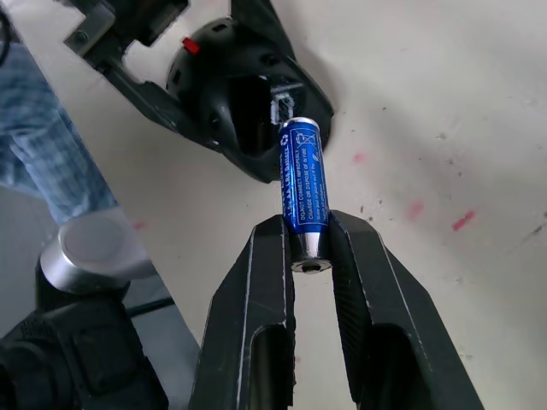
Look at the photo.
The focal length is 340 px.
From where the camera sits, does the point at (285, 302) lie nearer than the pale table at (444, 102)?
yep
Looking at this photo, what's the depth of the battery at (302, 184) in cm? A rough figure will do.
About 10 centimeters.
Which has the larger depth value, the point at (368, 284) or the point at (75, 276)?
The point at (75, 276) is further away.
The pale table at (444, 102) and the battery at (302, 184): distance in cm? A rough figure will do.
Best guess: 11 centimeters.
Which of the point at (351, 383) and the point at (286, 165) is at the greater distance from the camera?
The point at (286, 165), I'd say.
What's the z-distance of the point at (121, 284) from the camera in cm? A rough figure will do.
About 37 centimeters.
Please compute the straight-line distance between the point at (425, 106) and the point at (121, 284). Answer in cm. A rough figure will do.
Just about 35 centimeters.
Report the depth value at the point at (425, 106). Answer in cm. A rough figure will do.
It's about 17 centimeters away.
